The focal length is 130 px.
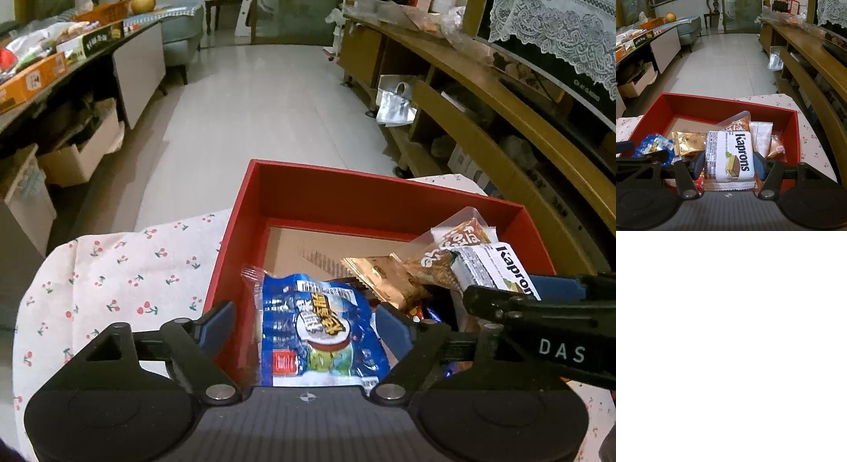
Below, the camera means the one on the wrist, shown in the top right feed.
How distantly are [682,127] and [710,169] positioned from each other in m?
0.188

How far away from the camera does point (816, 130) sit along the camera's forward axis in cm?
41.5

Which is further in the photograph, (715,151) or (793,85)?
(793,85)

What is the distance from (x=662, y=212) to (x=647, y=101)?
38.45 inches

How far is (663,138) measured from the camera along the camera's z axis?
0.209m

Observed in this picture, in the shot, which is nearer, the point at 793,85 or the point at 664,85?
the point at 793,85

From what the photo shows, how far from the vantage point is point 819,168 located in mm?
210

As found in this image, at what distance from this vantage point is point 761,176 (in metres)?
0.098

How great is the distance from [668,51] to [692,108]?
987 mm

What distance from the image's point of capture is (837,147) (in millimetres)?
224

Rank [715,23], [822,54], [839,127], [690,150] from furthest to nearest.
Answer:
[715,23], [822,54], [839,127], [690,150]

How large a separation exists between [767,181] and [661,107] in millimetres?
273

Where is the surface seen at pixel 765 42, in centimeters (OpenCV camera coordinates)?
(31.6, -68.3, 106.7)

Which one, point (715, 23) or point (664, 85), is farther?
point (715, 23)

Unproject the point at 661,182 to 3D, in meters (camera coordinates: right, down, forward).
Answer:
(-0.038, 0.035, 0.057)

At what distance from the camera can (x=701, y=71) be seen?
1049 millimetres

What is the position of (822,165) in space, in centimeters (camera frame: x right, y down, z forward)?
(19.0, 10.1, 21.4)

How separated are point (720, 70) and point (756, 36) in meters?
1.359

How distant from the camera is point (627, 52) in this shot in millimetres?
460

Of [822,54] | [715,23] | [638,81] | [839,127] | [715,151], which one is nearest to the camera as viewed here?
[715,151]

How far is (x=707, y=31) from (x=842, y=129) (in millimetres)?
2850

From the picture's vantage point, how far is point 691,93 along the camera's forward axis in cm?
85.4

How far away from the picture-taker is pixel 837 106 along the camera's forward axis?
27.7 centimetres
